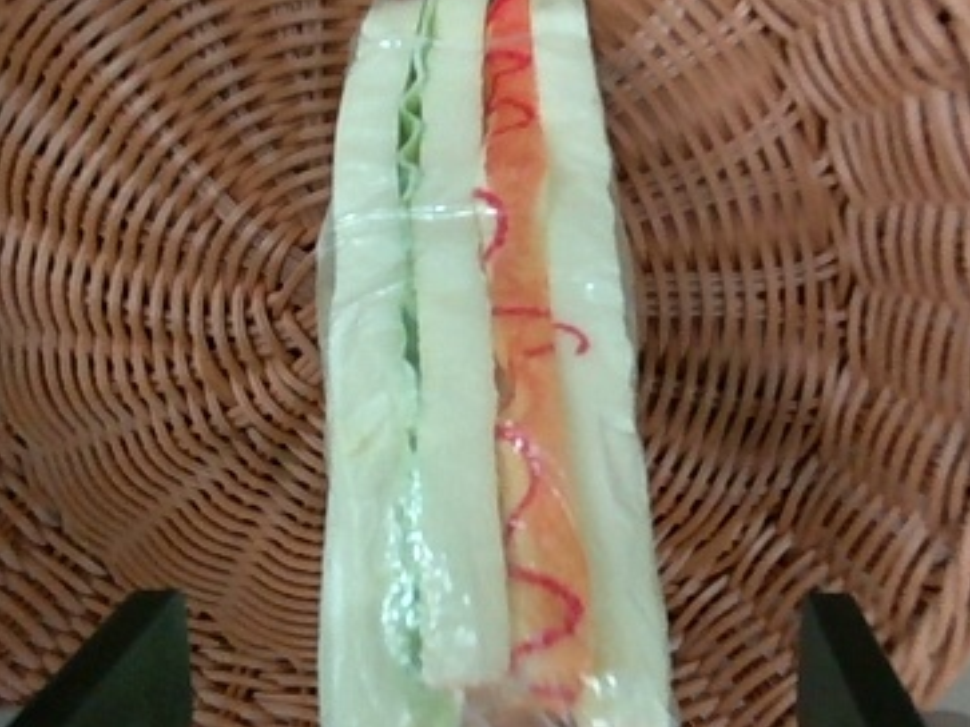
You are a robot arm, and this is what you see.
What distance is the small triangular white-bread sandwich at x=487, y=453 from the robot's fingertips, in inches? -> 1.1 inches
